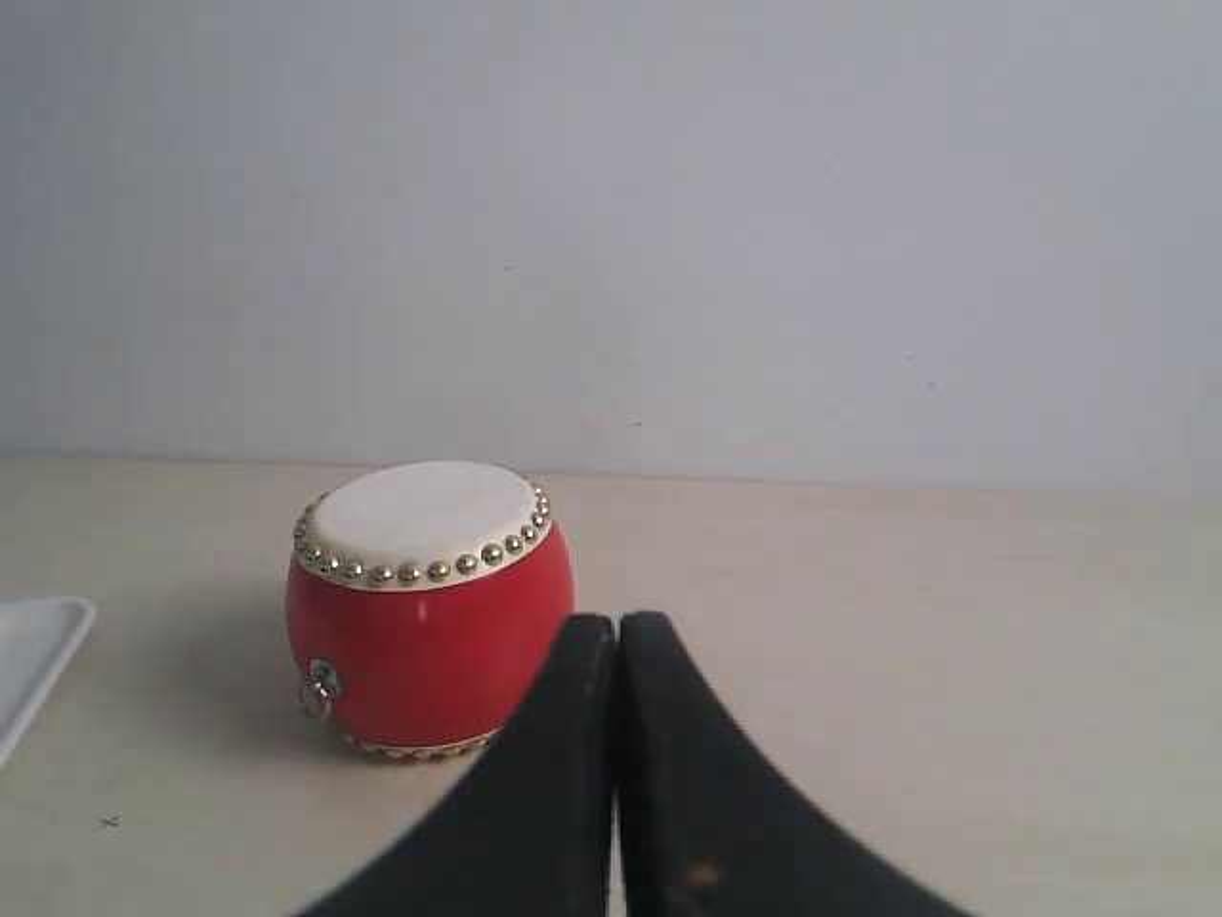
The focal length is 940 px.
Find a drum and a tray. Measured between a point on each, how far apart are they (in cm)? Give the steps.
Drum: at (430, 608), depth ≈ 39.7 cm
Tray: at (29, 660), depth ≈ 51.5 cm
Offset across the image ≈ 24.4 cm
Depth offset = 51.5 − 39.7 = 11.8 cm
Total distance = √(offset across the image² + depth offset²) = √(24.4² + 11.8²) = 27.1 cm
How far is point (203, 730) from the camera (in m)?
0.46
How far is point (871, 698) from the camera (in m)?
0.46
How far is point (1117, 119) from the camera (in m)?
0.54
